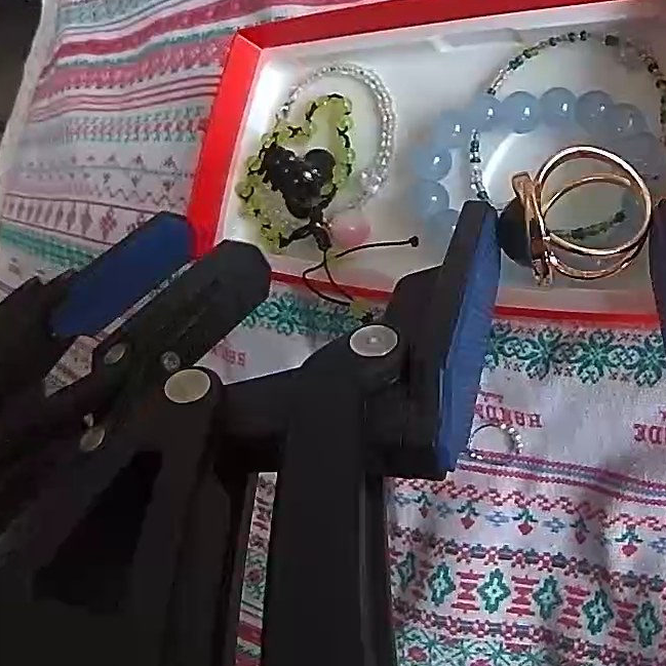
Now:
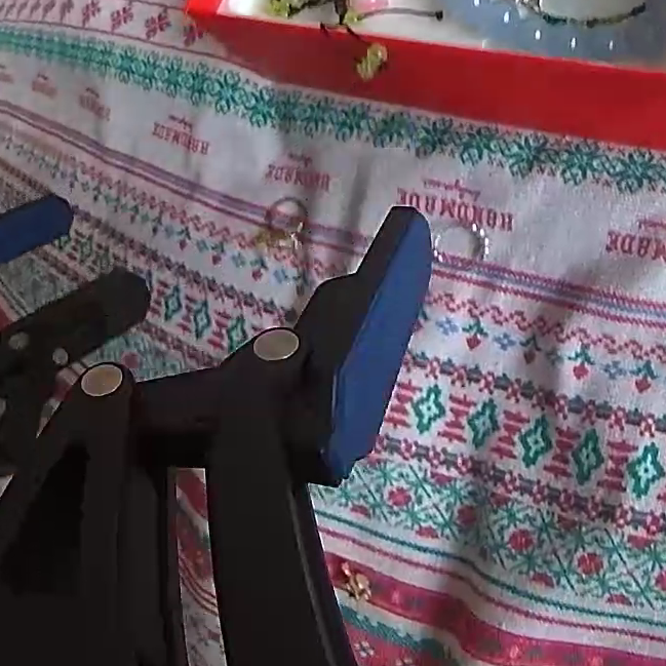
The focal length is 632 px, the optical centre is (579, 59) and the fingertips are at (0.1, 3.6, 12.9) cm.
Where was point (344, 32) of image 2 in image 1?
[325, 281]
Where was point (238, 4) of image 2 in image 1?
[232, 232]
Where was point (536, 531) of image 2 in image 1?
out of view
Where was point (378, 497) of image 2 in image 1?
out of view
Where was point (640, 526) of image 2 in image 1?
out of view
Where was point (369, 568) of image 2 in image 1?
out of view
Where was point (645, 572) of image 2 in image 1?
out of view
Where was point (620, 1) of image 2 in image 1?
[601, 208]
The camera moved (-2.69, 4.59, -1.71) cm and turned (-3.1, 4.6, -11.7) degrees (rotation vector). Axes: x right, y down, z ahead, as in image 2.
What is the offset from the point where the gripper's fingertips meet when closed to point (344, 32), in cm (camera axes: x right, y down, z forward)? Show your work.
In image 1: (325, 281)
Lens distortion: too large to triangulate
Depth ≈ 17.4 cm
Right of the camera ≈ -6.8 cm
Down from the camera ≈ -0.8 cm
Offset = (right, down, depth) - fingertips = (-6.8, -0.8, 17.4) - (0.1, 3.6, 12.9) = (-6.9, -4.4, 4.5) cm
Between the fingers? no
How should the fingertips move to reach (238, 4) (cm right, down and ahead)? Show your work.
In image 1: (232, 232)
Lens distortion: too large to triangulate
Depth ≈ 21.2 cm
Right of the camera ≈ -12.8 cm
Down from the camera ≈ -2.1 cm
Offset = (right, down, depth) - fingertips = (-12.8, -2.1, 21.2) - (0.1, 3.6, 12.9) = (-12.9, -5.7, 8.3) cm
Between the fingers? no
